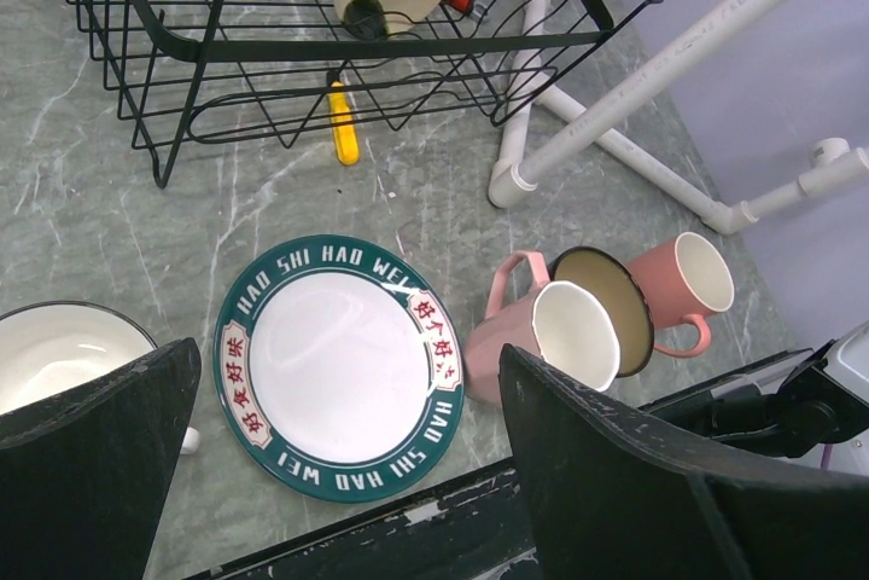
In the camera image, the pink mug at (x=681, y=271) is absent from which side of the white cup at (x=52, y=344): right or left?
Left.
Would a robot that believes the pink mug is further left than the white cup in this view be mistaken?
Yes.
Suppose the white cup and the pink mug were aligned directly in front of the lens, one behind the other. Which would hide the other, the white cup or the pink mug?
The white cup.
Sorting items by how far they are from the camera, farthest first, does the pink mug come after the white cup?
No.
